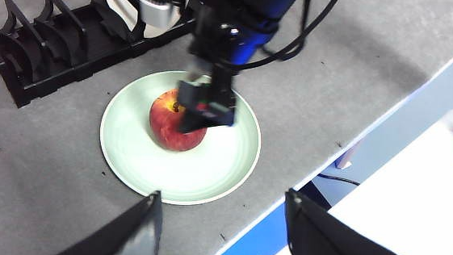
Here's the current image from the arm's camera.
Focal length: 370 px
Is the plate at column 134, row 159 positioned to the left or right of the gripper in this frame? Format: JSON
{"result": "left"}

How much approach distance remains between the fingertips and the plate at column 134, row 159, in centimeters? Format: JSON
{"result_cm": 29.0}

